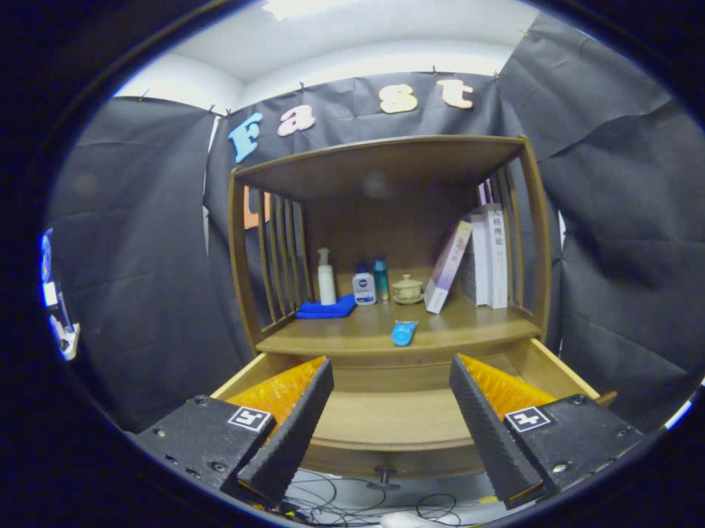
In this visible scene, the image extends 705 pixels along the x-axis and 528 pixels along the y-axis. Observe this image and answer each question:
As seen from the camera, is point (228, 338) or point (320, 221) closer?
point (320, 221)

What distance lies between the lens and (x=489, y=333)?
1.108 feet

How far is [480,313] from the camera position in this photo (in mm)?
448

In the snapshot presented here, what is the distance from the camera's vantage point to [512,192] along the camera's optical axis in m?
0.37

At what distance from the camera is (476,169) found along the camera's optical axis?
0.45 meters

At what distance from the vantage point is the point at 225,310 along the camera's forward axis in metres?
1.14

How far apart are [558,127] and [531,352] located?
1.02m

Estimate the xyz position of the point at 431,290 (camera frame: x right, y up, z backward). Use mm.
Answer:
(188, -73, -542)

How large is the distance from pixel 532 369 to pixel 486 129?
118.7 cm

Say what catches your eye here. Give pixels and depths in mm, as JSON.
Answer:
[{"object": "open drawer", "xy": [389, 421], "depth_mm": 299}, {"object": "countertop", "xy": [330, 338], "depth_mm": 438}]

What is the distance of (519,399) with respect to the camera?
67 mm

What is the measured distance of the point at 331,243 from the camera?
0.71 metres

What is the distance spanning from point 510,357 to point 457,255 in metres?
0.28

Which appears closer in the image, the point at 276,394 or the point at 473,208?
the point at 276,394

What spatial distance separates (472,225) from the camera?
0.47 metres

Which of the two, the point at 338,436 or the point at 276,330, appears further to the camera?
the point at 276,330

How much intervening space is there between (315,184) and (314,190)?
49 millimetres

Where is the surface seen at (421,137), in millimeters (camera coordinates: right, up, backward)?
(104, 244, -329)
